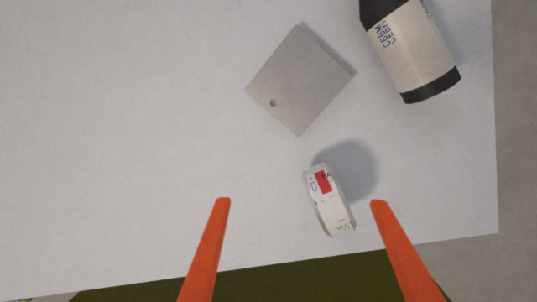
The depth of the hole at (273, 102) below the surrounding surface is 0.005 m.
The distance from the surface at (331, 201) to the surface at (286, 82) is 0.148 m.
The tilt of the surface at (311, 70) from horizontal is 0 deg.
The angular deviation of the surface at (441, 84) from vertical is 85 deg.
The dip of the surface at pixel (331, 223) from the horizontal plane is 10 deg.
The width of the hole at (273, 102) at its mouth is 0.009 m.
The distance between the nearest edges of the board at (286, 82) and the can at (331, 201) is 0.041 m.
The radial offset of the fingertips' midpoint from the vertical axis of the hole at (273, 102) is 0.049 m.
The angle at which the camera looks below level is 76 deg.
